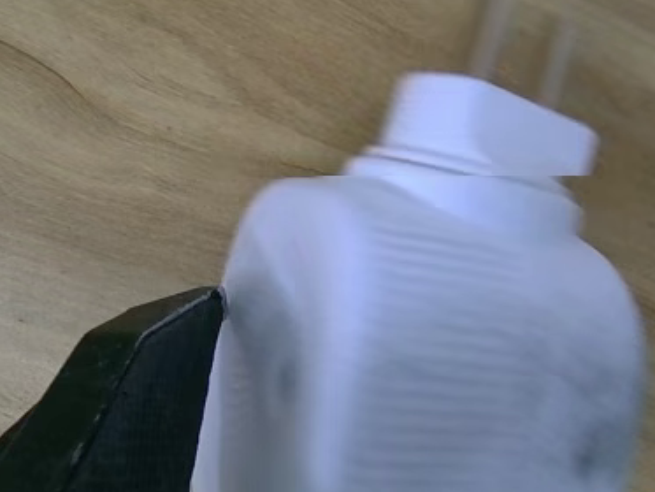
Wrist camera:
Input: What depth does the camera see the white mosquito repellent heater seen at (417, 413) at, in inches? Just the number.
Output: 3.0
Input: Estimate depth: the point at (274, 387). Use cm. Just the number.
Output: 8.7
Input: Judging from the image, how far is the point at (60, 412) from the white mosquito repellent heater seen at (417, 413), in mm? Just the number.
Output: 36
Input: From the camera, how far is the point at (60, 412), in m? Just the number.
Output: 0.068
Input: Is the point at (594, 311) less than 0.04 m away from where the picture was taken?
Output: nope
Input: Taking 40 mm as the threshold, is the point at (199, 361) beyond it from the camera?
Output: yep
